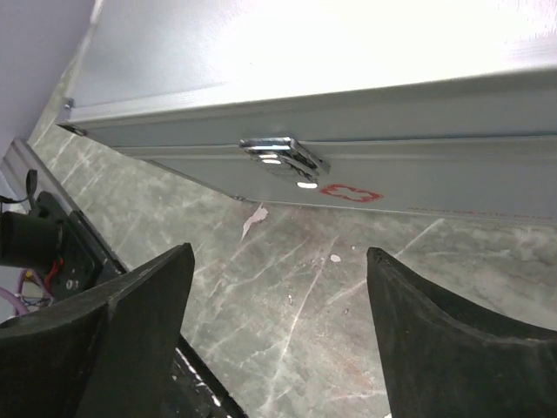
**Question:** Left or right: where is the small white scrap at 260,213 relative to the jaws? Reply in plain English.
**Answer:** Left, that's it.

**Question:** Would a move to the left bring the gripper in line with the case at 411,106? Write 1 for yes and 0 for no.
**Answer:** 0

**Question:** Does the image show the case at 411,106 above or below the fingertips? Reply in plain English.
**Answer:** The case at 411,106 appears above the fingertips in the image.

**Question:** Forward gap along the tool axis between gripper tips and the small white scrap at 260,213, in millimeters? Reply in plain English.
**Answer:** 119 mm more.

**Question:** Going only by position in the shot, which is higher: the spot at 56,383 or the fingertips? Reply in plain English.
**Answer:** In the shot, the fingertips appear higher than the spot at 56,383.

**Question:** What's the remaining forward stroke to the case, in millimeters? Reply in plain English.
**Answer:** I'd say 9 mm.

